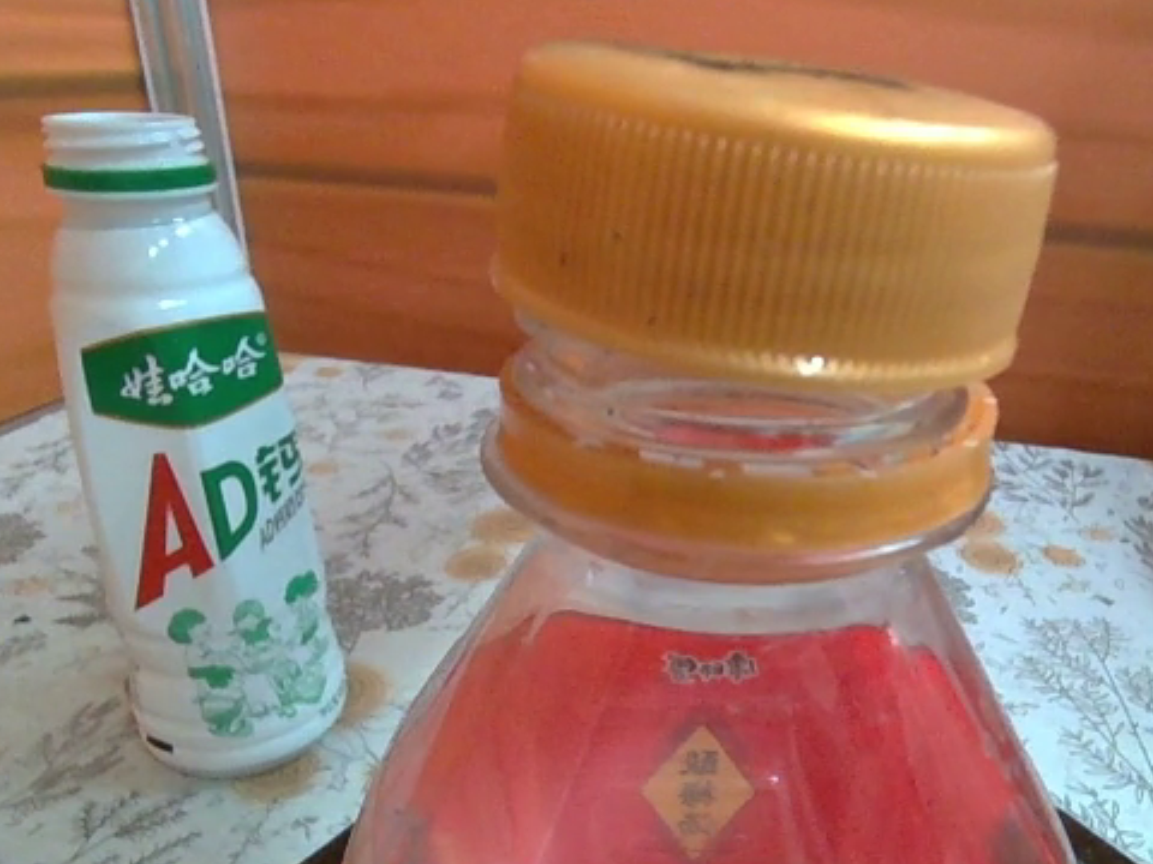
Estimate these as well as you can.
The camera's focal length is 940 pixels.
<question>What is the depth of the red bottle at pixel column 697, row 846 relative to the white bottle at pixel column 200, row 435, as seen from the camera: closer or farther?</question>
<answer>Closer.</answer>
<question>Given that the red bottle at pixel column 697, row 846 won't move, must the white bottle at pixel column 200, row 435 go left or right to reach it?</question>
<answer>Right.</answer>
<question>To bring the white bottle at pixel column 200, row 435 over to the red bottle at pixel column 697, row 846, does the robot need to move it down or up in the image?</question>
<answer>Down.</answer>
